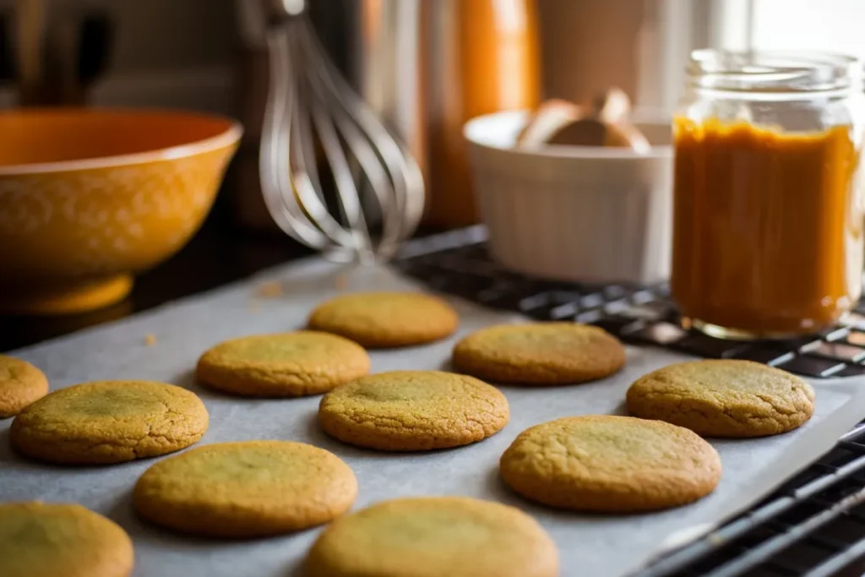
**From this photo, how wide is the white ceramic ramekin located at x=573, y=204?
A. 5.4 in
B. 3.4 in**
B

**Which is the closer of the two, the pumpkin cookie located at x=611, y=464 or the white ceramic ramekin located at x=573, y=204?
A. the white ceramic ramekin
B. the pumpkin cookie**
B

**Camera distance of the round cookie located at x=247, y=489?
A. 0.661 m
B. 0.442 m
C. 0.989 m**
B

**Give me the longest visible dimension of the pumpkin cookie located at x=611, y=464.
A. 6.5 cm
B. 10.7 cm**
A

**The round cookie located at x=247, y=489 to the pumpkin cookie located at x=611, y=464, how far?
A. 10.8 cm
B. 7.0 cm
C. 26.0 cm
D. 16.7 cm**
A

